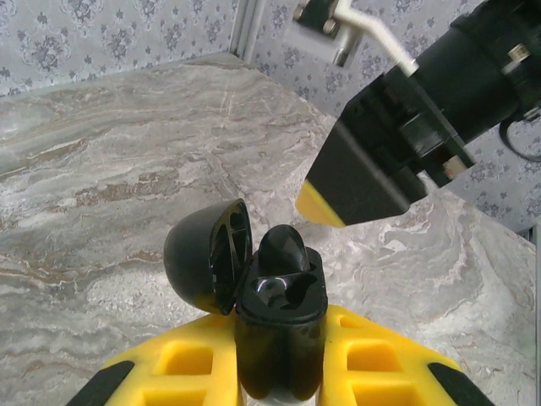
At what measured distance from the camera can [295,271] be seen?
82 mm

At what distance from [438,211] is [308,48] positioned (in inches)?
17.91

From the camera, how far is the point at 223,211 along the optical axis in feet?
0.258

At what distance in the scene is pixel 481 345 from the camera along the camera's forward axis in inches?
14.97

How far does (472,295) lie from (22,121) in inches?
24.23

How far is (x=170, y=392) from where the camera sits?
5.5cm

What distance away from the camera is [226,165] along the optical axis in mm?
466

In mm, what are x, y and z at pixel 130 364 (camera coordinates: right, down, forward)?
(-27, 30, 61)

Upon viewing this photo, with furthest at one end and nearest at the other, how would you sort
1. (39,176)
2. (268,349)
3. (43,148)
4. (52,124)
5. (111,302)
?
(52,124)
(43,148)
(39,176)
(111,302)
(268,349)

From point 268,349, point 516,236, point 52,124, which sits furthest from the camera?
point 516,236

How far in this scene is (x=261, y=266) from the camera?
0.274 ft

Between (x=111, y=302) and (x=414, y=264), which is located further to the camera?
(x=414, y=264)

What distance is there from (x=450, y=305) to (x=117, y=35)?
0.633 meters

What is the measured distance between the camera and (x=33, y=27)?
0.433m

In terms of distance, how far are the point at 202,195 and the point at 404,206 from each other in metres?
0.286

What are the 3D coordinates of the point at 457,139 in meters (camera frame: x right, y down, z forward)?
(0.085, -0.030, 0.153)

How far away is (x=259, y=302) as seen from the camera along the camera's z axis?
0.228 feet

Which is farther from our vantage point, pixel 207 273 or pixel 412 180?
pixel 412 180

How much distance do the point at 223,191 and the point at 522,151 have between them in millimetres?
535

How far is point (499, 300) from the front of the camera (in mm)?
441

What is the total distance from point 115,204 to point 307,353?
35.0 cm

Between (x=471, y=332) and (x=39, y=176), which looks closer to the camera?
(x=39, y=176)

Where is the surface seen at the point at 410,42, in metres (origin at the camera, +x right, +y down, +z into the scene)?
(0.249, -0.294, 0.602)
